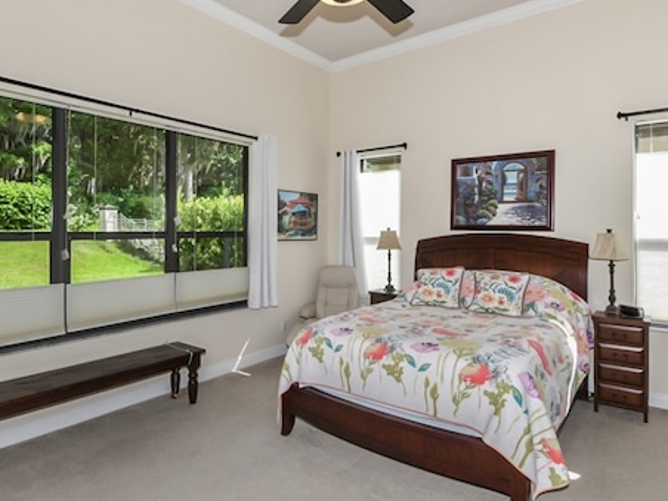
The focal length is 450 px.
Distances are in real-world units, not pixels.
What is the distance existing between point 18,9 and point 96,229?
1.63 metres

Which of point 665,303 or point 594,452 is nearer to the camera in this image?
point 594,452

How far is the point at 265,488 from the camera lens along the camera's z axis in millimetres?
2629

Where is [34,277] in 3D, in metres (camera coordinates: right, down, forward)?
(-2.16, 0.19, 3.19)

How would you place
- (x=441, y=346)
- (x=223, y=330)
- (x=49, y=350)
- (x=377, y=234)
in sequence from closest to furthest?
(x=441, y=346) < (x=49, y=350) < (x=223, y=330) < (x=377, y=234)

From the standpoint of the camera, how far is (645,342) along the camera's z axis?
138 inches

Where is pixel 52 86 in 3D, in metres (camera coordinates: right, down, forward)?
(-2.06, -1.20, 3.16)

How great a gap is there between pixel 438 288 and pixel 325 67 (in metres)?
3.30

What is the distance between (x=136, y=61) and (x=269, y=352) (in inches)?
129

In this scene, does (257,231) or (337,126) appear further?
(337,126)

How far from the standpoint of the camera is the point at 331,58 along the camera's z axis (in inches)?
220

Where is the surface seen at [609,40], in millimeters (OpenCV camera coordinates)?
(2446, -1870, 3961)

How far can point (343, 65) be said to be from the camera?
567 cm

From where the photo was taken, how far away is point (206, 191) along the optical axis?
14.6 feet

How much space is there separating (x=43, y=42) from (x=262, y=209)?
237cm

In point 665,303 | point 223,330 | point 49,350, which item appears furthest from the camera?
point 223,330

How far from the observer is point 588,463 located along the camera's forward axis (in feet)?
9.64

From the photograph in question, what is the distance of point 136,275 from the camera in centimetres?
386

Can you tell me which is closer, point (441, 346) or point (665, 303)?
point (441, 346)

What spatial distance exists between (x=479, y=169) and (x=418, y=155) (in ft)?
2.45

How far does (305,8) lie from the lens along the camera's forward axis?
2.86 meters

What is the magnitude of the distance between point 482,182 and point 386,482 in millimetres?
3086

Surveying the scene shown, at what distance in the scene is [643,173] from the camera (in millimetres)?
3909
